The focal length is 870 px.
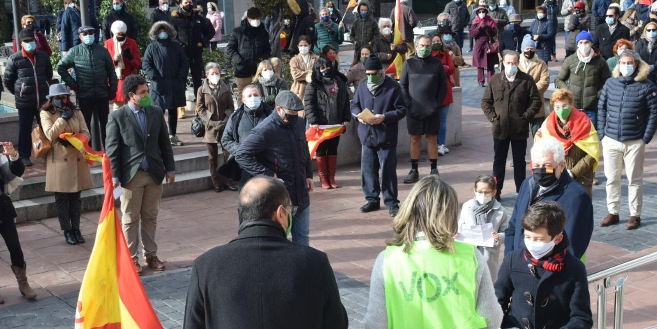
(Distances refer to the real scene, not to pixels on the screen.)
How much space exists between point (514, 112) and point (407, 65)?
185 centimetres

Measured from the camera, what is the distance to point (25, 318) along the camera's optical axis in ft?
23.0

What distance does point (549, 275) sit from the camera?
176 inches

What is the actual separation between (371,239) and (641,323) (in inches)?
122

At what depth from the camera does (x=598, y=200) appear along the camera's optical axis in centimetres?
1038

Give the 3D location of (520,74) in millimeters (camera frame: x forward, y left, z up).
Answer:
(9875, -2194, 1026)

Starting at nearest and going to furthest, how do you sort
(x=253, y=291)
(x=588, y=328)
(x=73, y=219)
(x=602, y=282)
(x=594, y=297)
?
(x=253, y=291), (x=588, y=328), (x=602, y=282), (x=594, y=297), (x=73, y=219)

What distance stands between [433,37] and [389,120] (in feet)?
13.3

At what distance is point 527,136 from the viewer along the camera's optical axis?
10.1 metres

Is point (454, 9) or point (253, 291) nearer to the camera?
point (253, 291)

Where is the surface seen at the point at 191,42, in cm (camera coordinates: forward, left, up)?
(1409, 222, 198)

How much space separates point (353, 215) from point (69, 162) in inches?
127

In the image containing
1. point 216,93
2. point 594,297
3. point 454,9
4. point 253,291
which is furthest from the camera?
point 454,9

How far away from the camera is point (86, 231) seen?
938cm

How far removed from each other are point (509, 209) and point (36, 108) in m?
5.99

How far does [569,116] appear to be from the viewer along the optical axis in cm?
851

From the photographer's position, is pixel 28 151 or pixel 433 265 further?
pixel 28 151

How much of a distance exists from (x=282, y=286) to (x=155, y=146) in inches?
184

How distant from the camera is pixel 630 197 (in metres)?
9.36

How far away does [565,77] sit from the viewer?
11.4 m

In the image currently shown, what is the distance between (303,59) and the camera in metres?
12.1

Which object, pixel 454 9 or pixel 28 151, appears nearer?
pixel 28 151

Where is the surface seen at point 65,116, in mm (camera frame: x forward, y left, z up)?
(8586, 2612, 480)
